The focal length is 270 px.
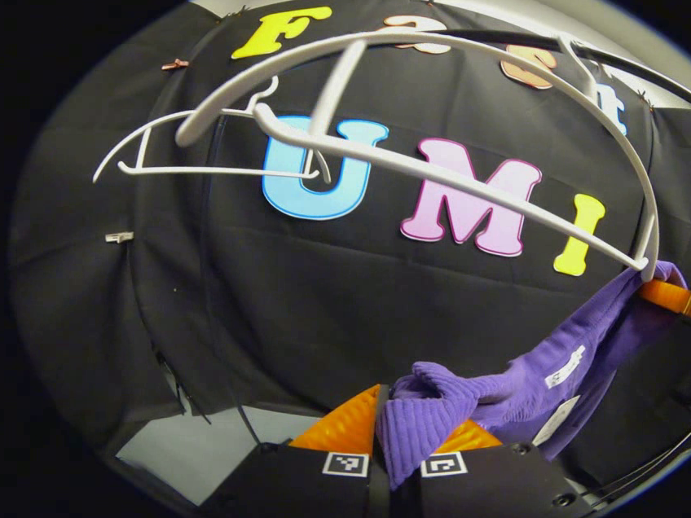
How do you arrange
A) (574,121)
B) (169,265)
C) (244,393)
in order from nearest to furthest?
(574,121) → (169,265) → (244,393)

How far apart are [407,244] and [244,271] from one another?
48.3 centimetres

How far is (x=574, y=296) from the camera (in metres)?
0.560

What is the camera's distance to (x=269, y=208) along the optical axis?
2.268 feet

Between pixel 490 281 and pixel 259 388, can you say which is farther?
pixel 259 388

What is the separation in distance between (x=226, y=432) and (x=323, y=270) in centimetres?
96.9

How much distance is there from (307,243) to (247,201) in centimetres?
22.9

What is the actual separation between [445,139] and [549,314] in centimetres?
65.9

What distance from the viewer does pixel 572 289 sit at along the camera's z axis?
0.557 meters

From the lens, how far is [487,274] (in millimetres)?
612

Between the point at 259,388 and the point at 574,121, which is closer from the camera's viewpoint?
the point at 574,121

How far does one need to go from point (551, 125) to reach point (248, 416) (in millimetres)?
1653

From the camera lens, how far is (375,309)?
0.710 metres

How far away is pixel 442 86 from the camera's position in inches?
20.29

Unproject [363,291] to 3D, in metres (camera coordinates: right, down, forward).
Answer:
(0.049, 0.099, 0.703)

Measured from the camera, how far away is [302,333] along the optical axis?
2.530 ft

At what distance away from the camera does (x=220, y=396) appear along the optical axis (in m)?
0.909

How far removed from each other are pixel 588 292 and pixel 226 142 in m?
1.262

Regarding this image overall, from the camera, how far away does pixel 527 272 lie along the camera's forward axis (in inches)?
22.89

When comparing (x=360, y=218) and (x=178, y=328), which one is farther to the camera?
(x=178, y=328)

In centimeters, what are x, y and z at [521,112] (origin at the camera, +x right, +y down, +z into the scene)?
(44.9, -46.5, 48.1)

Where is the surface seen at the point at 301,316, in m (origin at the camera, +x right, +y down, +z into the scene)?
(-0.137, 0.192, 0.756)

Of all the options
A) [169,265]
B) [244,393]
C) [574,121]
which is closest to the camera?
[574,121]
